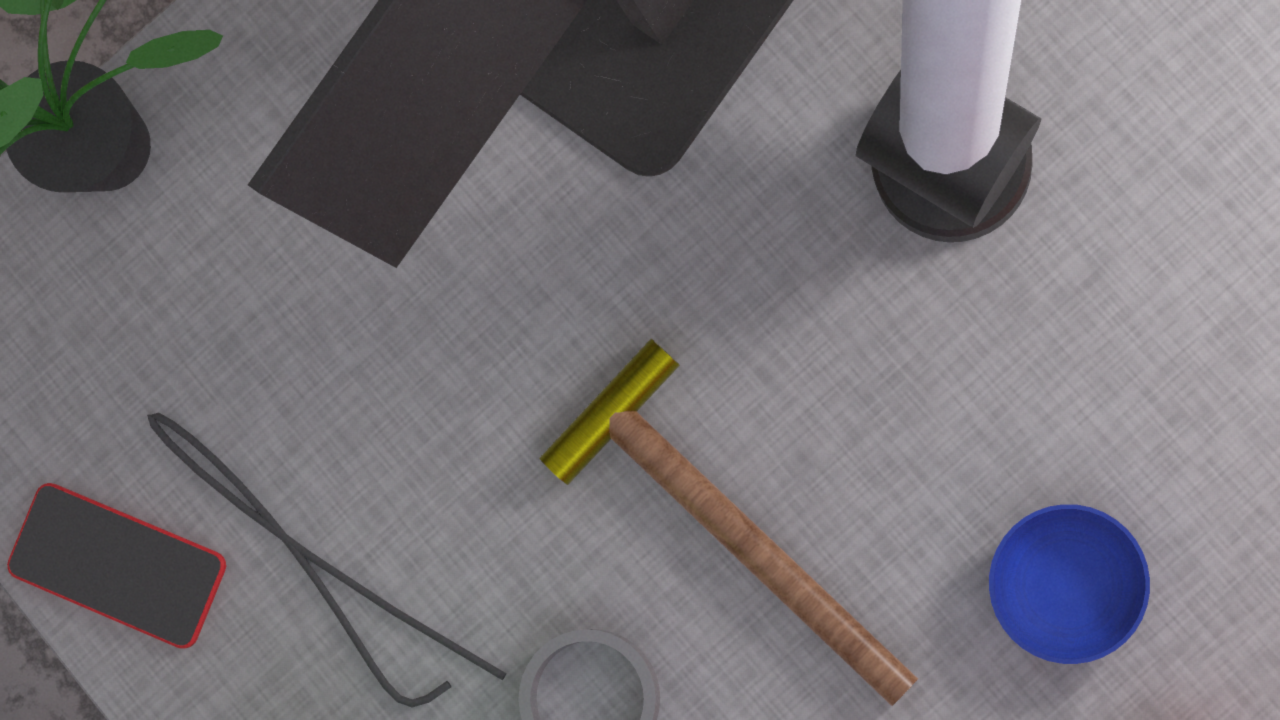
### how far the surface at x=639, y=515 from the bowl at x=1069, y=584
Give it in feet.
~0.9 feet

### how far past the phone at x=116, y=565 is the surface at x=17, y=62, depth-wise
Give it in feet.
~2.7 feet

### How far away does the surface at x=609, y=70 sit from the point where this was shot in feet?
~6.0 feet

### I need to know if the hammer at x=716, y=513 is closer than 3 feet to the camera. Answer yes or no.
no

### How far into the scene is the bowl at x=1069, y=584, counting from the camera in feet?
~5.7 feet

